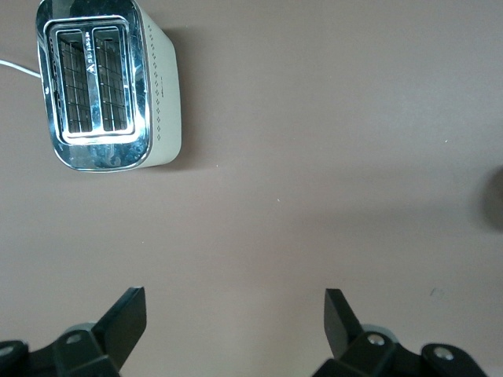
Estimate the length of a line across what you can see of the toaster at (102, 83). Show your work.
True span ≈ 20.7 cm
Edge pixels: (43, 89), (177, 76)
Span in pixels = √((177 - 43)² + (89 - 76)²) = 135 px
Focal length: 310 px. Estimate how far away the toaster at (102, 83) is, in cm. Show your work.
Depth = focal length · true span / span in pixels = 310 · 20.7 / 135 = 47.5 cm
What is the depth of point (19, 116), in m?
0.611
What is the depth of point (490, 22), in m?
0.551
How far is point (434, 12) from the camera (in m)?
0.553
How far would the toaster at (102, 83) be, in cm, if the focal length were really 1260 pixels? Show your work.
Depth = focal length · true span / span in pixels = 1260 · 20.7 / 135 = 193.2 cm
